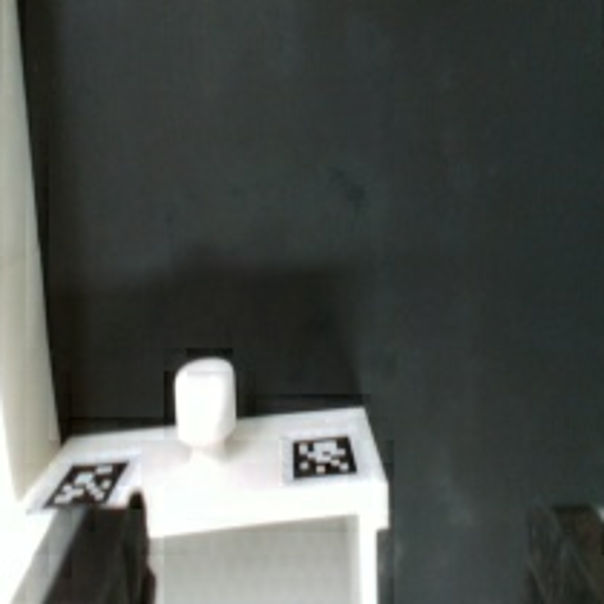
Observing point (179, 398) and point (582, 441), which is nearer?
point (179, 398)

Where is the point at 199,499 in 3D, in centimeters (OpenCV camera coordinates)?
(-3.0, 3.3, 13.5)

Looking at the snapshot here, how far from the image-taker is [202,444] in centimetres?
14.5

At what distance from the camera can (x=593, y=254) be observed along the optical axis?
0.171 m

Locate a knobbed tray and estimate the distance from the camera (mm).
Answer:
(254,513), 135 mm

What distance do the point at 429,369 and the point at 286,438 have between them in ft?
0.191

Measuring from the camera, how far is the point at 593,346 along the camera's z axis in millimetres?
176

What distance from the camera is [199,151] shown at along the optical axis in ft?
0.529

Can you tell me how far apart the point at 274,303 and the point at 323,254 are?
0.021 meters

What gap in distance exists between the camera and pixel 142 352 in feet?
0.557

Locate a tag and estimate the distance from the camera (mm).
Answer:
(329, 455), 148 mm

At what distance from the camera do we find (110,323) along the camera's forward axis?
0.168 meters

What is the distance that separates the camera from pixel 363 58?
0.521 ft

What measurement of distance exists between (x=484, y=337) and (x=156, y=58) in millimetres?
133

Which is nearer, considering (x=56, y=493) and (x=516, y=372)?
(x=56, y=493)

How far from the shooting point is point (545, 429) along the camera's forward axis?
180 millimetres

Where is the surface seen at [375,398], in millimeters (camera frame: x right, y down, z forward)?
(28, 21, 175)

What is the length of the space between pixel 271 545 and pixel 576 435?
0.123 m
